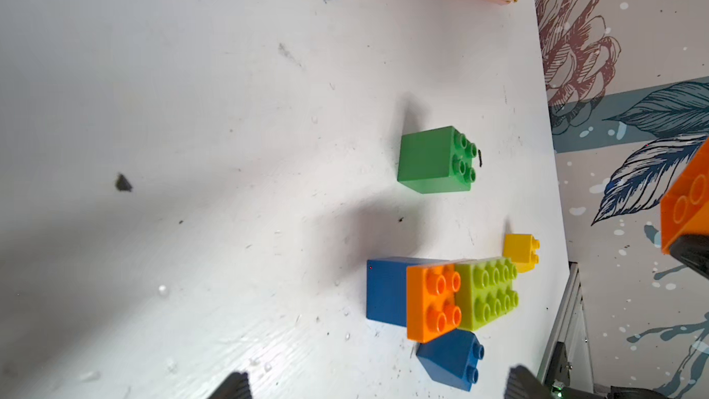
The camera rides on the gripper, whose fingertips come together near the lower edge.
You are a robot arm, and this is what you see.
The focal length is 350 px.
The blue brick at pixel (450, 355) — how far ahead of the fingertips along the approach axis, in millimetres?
About 97 mm
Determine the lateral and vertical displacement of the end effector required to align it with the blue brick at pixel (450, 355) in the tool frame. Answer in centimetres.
Right 5.1 cm; down 11.1 cm
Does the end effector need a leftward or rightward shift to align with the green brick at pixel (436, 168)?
Right
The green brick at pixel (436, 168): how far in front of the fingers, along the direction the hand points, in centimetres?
About 13.5 cm
